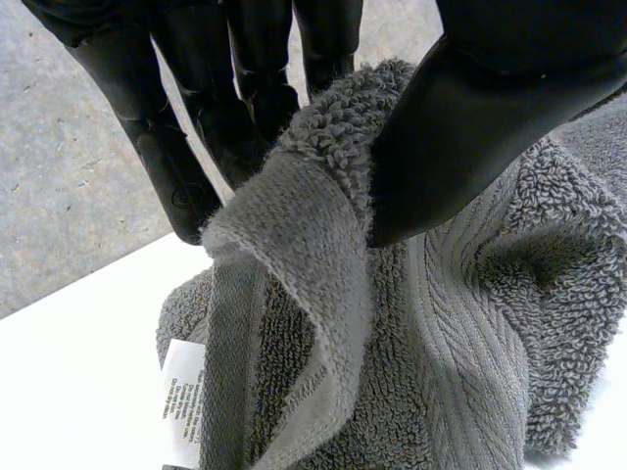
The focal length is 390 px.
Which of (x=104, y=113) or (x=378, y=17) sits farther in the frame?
(x=378, y=17)

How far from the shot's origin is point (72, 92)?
0.528 meters

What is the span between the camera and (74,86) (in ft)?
1.733

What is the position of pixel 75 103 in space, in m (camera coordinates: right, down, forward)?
(-0.333, -0.189, 0.532)

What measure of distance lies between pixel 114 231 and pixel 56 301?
124mm

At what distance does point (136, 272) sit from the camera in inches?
20.08

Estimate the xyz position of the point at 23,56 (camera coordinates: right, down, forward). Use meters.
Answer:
(-0.378, -0.237, 0.495)

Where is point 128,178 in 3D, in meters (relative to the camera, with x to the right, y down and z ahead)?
(-0.282, -0.091, 0.581)

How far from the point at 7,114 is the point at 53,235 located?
167 millimetres

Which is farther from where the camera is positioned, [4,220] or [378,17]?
[378,17]

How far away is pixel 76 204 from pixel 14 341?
0.201 m

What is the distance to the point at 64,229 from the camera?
0.547 m

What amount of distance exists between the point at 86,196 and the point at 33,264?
11.8 centimetres

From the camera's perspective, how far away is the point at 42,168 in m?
0.524

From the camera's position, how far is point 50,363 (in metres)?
0.366

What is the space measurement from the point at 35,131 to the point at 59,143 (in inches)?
1.15

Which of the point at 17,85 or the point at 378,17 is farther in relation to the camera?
the point at 378,17

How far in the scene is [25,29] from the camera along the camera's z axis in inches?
19.41

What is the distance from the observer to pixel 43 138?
1.703 feet

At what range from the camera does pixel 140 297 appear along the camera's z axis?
17.13 inches

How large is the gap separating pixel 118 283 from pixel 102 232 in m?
0.120
